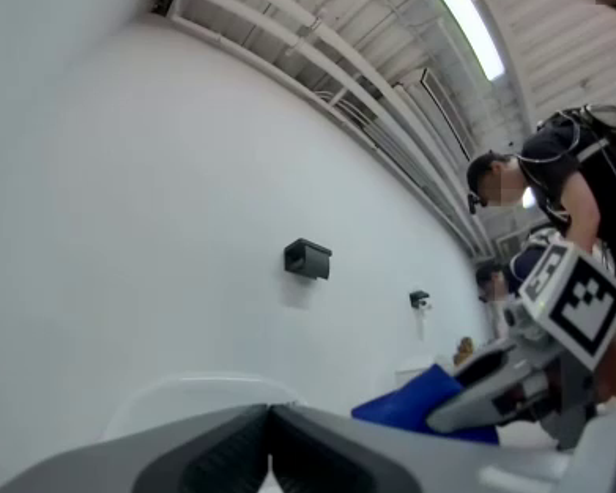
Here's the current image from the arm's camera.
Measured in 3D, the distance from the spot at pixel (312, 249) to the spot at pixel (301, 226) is 0.215 m.
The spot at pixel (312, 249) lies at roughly 0.899 m from the camera.
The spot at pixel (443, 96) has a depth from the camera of 1.921 m.
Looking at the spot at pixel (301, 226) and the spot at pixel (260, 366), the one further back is the spot at pixel (301, 226).
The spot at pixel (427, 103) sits 1.959 m from the camera.
